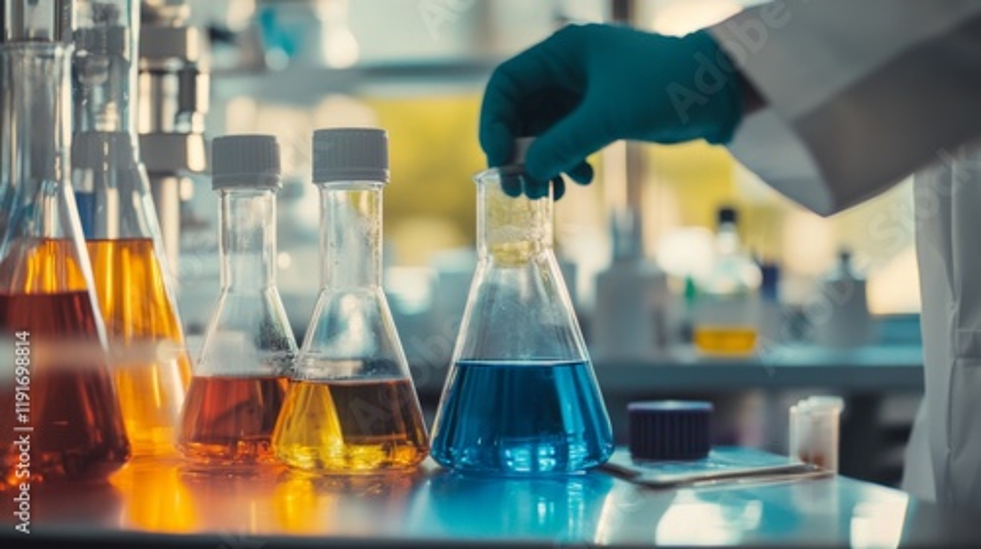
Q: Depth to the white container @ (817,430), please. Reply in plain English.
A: Somewhere near 119.1 centimetres.
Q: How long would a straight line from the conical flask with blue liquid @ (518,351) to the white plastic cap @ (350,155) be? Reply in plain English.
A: 14.5 centimetres or so.
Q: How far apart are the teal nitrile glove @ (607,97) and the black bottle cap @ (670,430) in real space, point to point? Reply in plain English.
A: Close to 20.7 centimetres.
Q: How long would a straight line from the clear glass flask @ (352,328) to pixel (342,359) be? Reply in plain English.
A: I get 2.1 centimetres.
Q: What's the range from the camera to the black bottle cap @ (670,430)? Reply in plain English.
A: Approximately 114.2 centimetres.
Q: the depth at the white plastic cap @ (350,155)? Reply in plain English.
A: Approximately 107.2 centimetres.
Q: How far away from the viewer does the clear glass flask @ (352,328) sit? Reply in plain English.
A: 111.5 centimetres or so.
